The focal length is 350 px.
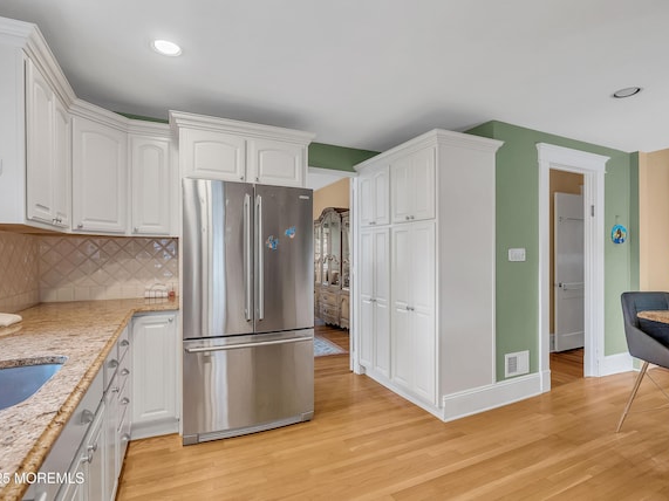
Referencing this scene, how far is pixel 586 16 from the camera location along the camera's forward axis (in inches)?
68.0

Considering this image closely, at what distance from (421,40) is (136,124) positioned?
212 cm

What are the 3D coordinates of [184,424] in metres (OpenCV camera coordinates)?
(-1.03, 1.20, 2.44)

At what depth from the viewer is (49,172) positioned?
1.96m

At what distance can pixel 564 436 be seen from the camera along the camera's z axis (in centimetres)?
249

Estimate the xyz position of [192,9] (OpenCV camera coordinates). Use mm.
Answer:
(-686, -1168, 1721)

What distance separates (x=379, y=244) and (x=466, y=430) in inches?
70.0

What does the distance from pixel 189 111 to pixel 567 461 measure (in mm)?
3697

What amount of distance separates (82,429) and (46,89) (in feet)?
5.82

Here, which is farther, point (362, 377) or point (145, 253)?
point (362, 377)

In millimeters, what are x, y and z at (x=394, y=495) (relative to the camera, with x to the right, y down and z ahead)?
(328, 1340, 1911)

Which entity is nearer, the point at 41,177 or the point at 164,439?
the point at 41,177

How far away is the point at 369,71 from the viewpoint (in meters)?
2.28

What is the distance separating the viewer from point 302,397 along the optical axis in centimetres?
276

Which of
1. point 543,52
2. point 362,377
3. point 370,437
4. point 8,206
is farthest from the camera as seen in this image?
point 362,377

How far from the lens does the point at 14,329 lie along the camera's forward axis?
1.77 meters

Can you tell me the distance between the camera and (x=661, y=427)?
2572 millimetres

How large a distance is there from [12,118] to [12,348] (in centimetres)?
102

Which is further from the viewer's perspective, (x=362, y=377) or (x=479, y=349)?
(x=362, y=377)

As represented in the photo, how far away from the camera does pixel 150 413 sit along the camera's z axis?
2509mm

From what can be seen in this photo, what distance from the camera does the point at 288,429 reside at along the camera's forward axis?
105 inches

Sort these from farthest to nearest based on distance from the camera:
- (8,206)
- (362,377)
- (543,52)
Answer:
1. (362,377)
2. (543,52)
3. (8,206)

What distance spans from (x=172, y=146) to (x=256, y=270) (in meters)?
1.22
